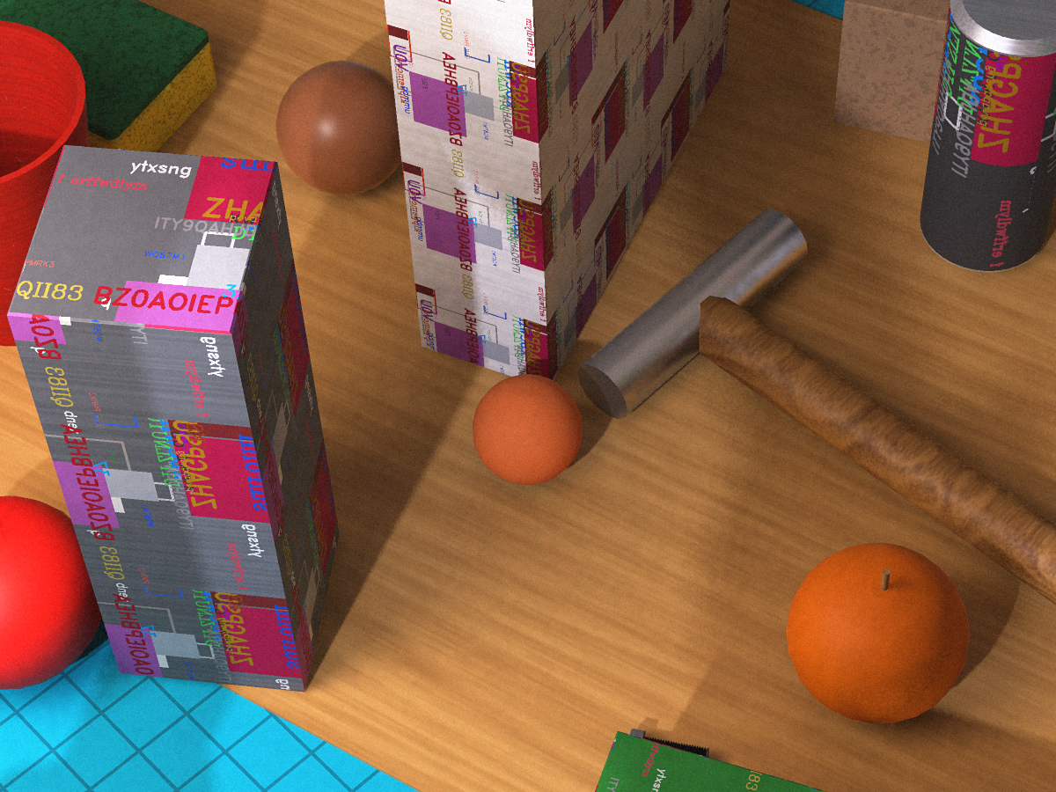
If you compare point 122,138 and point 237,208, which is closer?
point 237,208

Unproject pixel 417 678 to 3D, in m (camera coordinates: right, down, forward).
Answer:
(-0.041, 0.105, 0.934)

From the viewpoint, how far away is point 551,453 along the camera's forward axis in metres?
0.958

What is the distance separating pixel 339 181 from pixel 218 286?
0.284 m

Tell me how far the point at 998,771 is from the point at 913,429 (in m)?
0.139

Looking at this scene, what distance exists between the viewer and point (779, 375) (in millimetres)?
985

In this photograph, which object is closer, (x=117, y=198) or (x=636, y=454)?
(x=117, y=198)

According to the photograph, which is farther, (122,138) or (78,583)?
(122,138)

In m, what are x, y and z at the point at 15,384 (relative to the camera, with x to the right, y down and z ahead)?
(-0.209, -0.005, 1.025)

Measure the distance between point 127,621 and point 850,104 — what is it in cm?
39.3

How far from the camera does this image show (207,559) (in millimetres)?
867

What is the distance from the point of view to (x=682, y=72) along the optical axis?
1.052 m

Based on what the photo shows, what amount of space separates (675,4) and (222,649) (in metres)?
0.316

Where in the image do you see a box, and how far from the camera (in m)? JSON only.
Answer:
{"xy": [181, 410], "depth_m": 0.797}

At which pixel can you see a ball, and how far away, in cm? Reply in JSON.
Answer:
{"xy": [527, 429], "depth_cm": 95.4}

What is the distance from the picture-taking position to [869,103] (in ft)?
3.543

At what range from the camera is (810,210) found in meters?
1.067

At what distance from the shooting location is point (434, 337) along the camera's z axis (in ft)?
3.345

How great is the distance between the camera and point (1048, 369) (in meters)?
1.012
